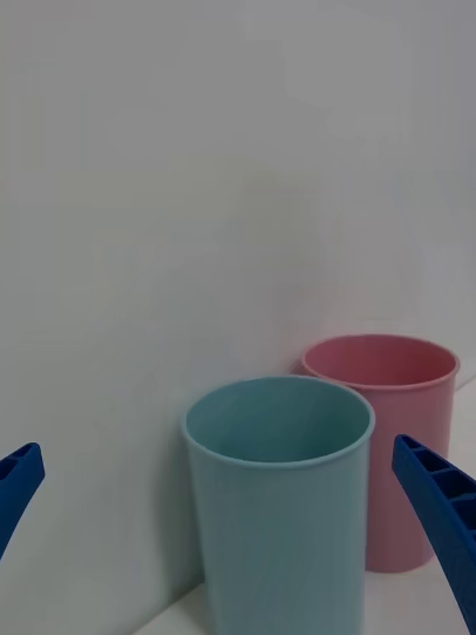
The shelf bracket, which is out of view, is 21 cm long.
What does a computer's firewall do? A firewall monitors network traffic and blocks connections that aren't allowed.
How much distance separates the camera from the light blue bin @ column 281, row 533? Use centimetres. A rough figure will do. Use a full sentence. The camera sees the light blue bin @ column 281, row 533 at a depth of 35 centimeters.
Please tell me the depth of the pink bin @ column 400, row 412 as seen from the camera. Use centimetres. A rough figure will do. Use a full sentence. Measured from the camera, the pink bin @ column 400, row 412 is 45 centimeters away.
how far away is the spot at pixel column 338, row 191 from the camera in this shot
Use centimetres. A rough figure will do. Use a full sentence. The depth of the spot at pixel column 338, row 191 is 56 centimeters.
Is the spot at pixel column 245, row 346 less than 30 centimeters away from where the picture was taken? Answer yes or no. No.
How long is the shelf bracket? The shelf bracket is 21 cm long.
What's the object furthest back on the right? A pink bin
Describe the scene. Two round, open-topped bins stand close together on a white surface against a plain pale wall. The light blue one is in front, partly hiding the pink one behind it. Dark blue gripper fingers show at the left and right edges.
